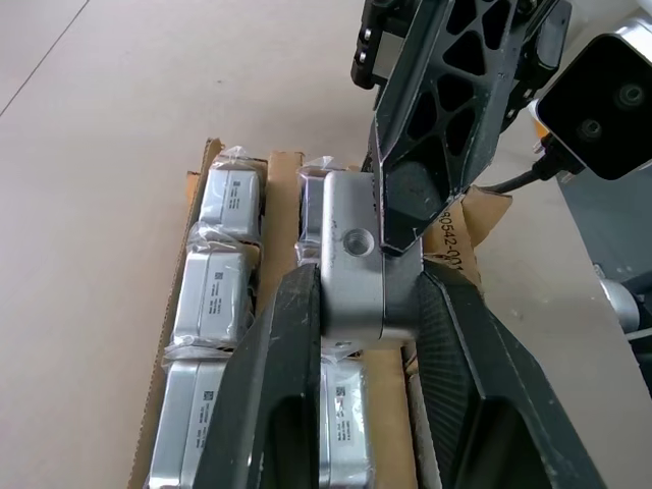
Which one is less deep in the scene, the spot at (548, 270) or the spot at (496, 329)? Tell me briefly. Going with the spot at (496, 329).
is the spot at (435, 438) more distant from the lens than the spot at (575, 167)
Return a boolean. false
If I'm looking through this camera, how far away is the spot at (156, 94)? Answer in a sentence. It's roughly 29cm from the lens.
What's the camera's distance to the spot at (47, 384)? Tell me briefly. Approximately 18cm.
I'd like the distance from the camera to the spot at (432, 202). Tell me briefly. Approximately 9cm.
